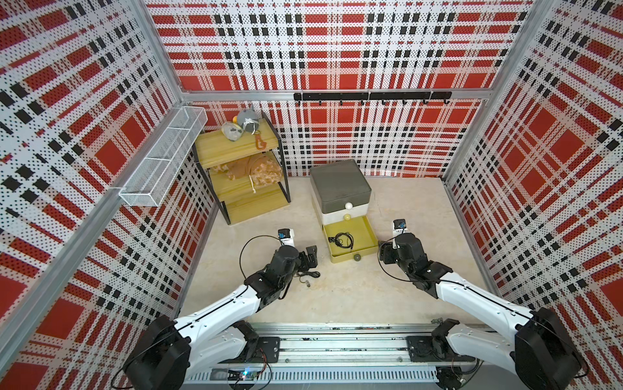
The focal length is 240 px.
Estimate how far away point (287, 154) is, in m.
1.190
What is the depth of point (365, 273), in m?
0.923
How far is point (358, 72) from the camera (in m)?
0.868
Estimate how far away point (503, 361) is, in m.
0.490
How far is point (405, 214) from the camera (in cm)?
109.0
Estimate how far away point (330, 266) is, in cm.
93.5
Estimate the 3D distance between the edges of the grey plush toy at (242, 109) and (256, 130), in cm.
9.0
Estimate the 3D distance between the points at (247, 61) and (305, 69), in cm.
20.4
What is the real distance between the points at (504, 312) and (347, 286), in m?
0.511
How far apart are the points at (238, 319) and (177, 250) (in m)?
0.527
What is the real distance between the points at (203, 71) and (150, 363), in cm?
88.1
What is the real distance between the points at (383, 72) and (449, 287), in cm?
74.5
